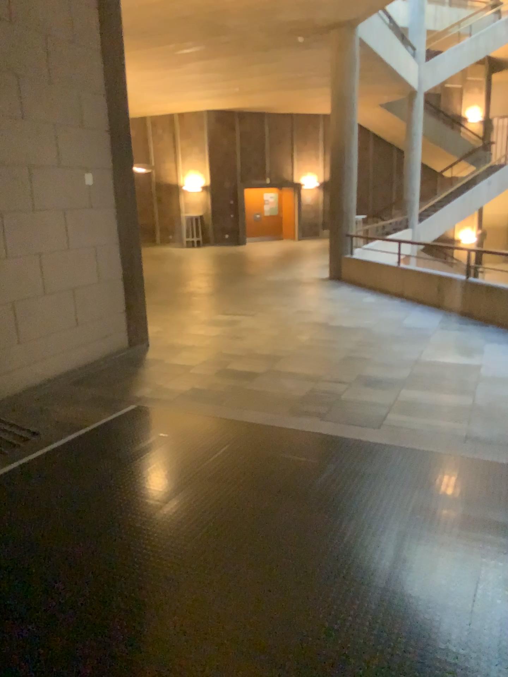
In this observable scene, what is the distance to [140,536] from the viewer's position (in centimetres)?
272

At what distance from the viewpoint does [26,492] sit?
10.6 feet

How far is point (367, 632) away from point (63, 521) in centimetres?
162

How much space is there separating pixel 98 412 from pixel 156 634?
2.70 metres

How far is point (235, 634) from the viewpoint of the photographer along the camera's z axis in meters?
2.05

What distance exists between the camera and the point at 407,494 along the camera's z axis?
3.13m

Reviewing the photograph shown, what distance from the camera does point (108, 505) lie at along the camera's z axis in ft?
9.92

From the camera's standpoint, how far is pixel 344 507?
9.77ft

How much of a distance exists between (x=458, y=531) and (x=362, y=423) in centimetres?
155

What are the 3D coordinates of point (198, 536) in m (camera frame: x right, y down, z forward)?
(-0.27, 1.01, 2.71)

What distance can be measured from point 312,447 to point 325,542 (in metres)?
1.21

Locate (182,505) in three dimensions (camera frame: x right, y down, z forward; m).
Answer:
(-0.39, 0.96, 3.03)

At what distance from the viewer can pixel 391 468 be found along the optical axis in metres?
3.48

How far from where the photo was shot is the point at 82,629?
208 cm

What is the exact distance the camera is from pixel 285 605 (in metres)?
2.21

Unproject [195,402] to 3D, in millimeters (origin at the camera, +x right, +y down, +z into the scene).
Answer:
(-494, 614, 4785)
